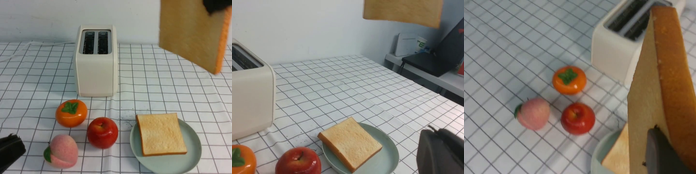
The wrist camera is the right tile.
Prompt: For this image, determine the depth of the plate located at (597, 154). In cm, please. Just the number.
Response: 50.0

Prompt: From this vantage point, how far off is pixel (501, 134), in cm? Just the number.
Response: 55.7

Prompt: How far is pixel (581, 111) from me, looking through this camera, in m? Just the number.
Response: 0.484

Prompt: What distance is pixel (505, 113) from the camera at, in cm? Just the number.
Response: 58.4

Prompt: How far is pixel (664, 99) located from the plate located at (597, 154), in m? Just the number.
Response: 0.435

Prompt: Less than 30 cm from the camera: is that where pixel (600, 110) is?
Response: No

